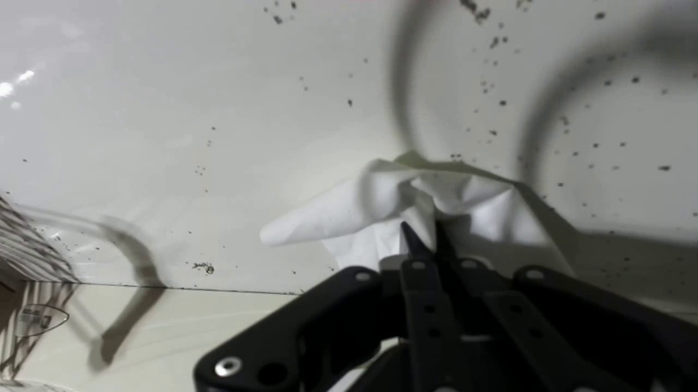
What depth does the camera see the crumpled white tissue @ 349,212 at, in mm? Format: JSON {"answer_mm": 153}
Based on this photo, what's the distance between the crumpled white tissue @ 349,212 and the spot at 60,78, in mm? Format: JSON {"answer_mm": 136}
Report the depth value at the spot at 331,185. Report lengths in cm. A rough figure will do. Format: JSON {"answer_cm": 17}
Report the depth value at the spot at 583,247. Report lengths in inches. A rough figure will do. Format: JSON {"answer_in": 6}
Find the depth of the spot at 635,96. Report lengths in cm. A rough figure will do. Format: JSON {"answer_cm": 11}
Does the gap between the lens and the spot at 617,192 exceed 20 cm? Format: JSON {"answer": false}
